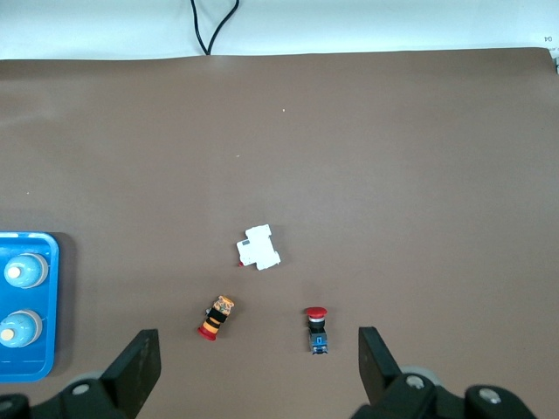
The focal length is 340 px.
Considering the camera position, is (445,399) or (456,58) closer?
(445,399)

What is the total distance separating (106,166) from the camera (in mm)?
647

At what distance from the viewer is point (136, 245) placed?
0.640m

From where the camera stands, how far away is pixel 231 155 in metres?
0.658

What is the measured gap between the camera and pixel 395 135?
672 mm

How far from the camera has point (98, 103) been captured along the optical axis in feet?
2.144

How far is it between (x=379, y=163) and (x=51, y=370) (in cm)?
73.4

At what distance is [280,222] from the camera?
0.653m

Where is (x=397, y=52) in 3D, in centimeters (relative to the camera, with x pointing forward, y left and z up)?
(68.3, -23.7, 32.2)

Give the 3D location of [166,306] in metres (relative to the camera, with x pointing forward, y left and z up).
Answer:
(0.635, 0.217, -0.181)

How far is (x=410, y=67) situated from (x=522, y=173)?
1.026 feet

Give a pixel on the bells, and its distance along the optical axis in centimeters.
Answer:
(17, 327), 58.9 centimeters

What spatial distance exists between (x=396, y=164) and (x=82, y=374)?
0.719 metres

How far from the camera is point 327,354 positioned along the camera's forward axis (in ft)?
2.107

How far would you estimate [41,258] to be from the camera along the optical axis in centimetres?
62.2

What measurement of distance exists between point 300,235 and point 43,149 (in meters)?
0.521

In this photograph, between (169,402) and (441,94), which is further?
(441,94)

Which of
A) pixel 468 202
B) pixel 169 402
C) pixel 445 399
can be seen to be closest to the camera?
pixel 445 399
